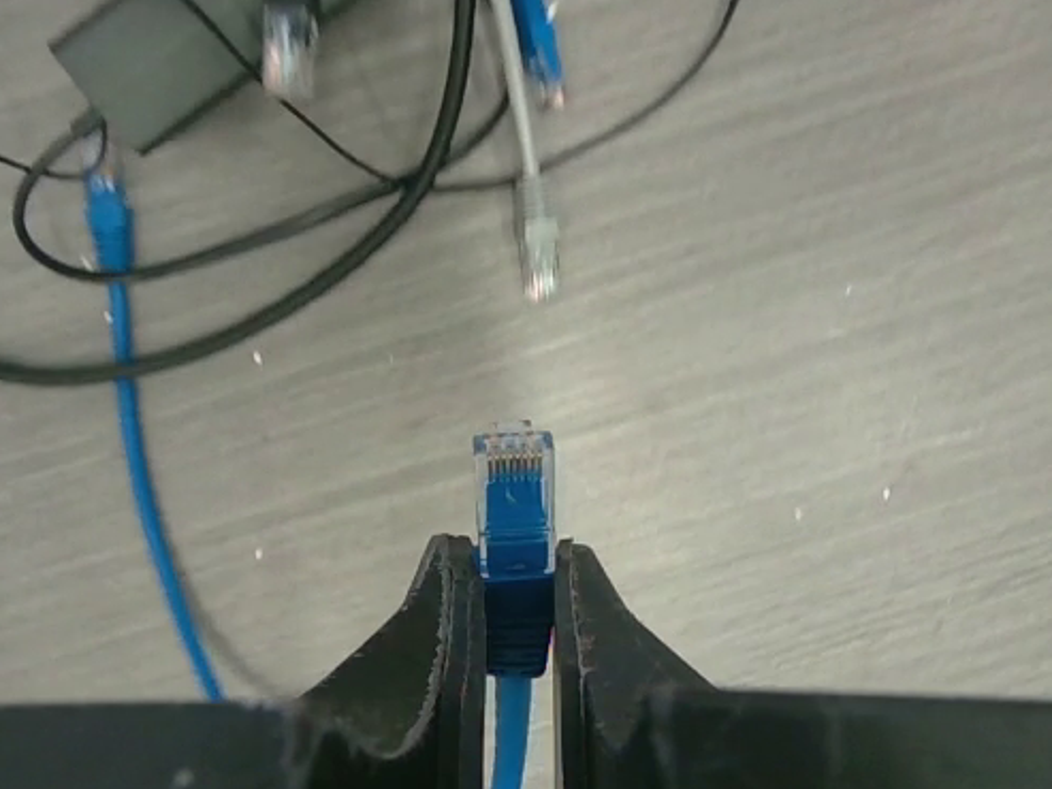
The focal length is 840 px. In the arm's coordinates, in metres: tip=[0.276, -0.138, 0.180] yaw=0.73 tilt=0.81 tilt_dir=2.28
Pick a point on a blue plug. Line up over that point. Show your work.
Blue plug: at (513, 495)
Spot straight below the gripper: (515, 471)
Gap right in the picture ≈ -0.001 m
Gap up in the picture ≈ 0.013 m (measured parallel to the ground, though from here the point appears below the landing spot)
Picture right, in the arm's axes = (cos(yaw), sin(yaw)) = (cos(0.73), sin(0.73)) = (0.745, 0.667)
Picture up, in the arm's axes = (-sin(yaw), cos(yaw)) = (-0.667, 0.745)
Move = gap right × picture right + gap up × picture up = -0.001 × (0.745, 0.667) + 0.013 × (-0.667, 0.745) = (-0.009, 0.009) m
Target = tip + move = (0.276, -0.138) + (-0.009, 0.009) = (0.267, -0.129) m
Length of the move = √((-0.009)² + 0.009²) = 0.013 m
Lined up before moving (within 0.02 m)? 0.013 < 0.02, so yes
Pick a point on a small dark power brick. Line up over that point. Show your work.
Small dark power brick: at (205, 33)
Spot straight below the gripper: (515, 471)
Gap right in the picture ≈ -0.109 m
Gap up in the picture ≈ 0.156 m
Picture right, in the arm's axes = (cos(yaw), sin(yaw)) = (cos(0.73), sin(0.73)) = (0.745, 0.667)
Picture up, in the arm's axes = (-sin(yaw), cos(yaw)) = (-0.667, 0.745)
Move = gap right × picture right + gap up × picture up = -0.109 × (0.745, 0.667) + 0.156 × (-0.667, 0.745) = (-0.185, 0.044) m
Target = tip + move = (0.276, -0.138) + (-0.185, 0.044) = (0.091, -0.094) m
Length of the move = √((-0.185)² + 0.044²) = 0.190 m
Lined up before moving (within 0.02 m)? 0.190 ≥ 0.02, so no
